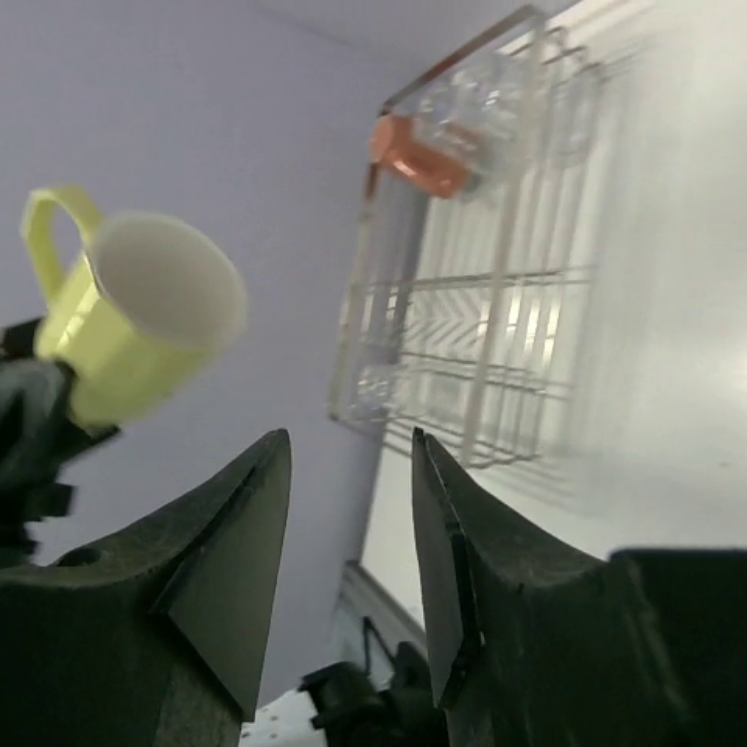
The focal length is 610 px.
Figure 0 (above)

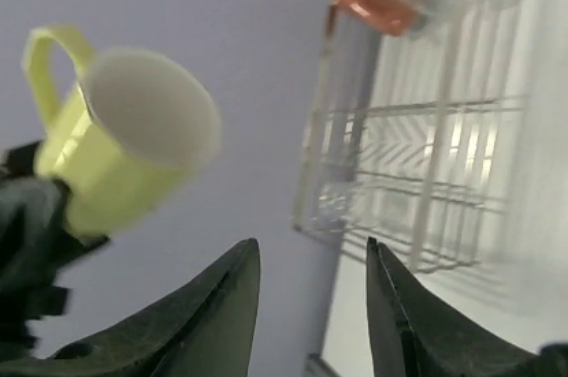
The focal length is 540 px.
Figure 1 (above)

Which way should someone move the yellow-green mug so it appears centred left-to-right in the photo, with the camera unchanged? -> right
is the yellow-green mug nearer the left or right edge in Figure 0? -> left
